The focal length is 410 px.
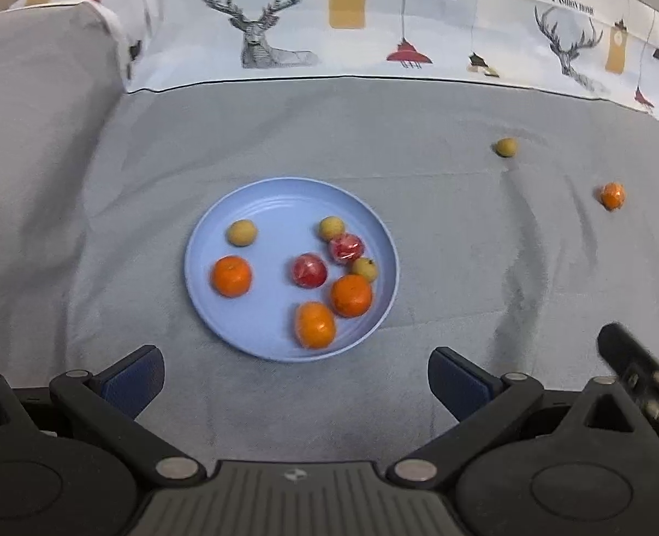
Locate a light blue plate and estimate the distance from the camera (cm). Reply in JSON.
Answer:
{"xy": [278, 206], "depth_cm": 41.8}

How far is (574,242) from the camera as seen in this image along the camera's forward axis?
0.442 metres

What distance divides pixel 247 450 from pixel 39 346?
0.638 feet

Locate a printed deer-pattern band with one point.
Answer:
(365, 12)

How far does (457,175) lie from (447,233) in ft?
0.314

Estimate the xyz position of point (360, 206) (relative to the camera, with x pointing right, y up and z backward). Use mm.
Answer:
(31, 62, -410)

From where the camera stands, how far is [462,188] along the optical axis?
0.470 metres

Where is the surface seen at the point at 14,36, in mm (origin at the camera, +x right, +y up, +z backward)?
(-364, 269, -308)

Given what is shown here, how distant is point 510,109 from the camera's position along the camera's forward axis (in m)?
0.569

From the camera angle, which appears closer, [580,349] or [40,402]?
[40,402]

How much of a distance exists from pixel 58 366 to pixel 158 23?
53.3 centimetres

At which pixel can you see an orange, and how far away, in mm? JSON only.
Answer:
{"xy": [612, 196], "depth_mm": 473}

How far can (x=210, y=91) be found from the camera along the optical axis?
522 millimetres

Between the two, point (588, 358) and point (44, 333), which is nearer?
point (44, 333)

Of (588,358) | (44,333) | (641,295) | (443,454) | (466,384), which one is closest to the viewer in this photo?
(443,454)

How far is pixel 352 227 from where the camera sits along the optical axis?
1.344 feet

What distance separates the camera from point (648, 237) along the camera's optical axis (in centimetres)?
46.2

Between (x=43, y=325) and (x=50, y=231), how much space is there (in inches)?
3.45

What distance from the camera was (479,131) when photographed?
1.739 feet

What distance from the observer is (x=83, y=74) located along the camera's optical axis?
0.353 m
